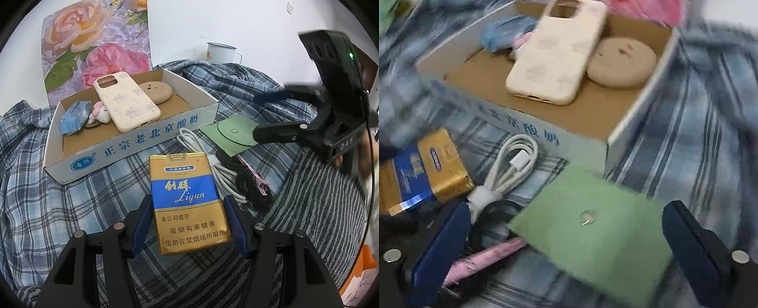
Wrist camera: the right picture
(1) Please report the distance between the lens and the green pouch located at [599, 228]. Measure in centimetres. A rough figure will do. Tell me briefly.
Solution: Around 16cm.
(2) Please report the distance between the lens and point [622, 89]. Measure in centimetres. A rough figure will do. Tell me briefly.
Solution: Around 24cm.
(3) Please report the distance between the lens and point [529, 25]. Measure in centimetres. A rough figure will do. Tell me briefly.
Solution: Around 30cm.
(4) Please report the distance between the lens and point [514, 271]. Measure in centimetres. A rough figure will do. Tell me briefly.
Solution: Around 15cm.
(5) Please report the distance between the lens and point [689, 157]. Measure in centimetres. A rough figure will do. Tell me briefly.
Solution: Around 19cm.
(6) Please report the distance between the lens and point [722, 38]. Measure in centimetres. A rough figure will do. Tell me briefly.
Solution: Around 22cm.
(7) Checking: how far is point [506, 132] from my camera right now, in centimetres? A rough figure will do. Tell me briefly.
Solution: Maybe 23cm.
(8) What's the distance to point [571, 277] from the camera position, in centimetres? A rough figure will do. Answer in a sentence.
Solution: Point [571, 277] sits about 15cm away.
